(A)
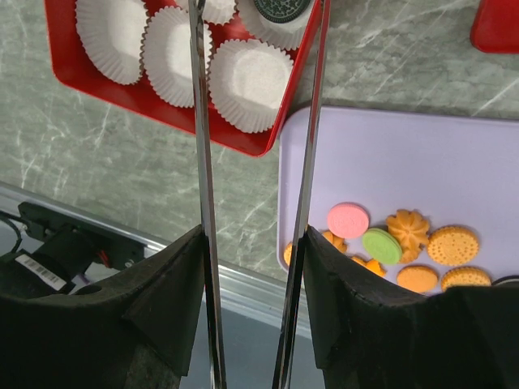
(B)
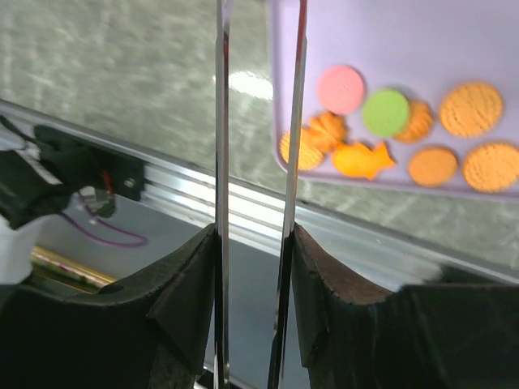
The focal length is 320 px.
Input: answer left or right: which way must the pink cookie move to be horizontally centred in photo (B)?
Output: left
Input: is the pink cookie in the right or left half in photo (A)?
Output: right
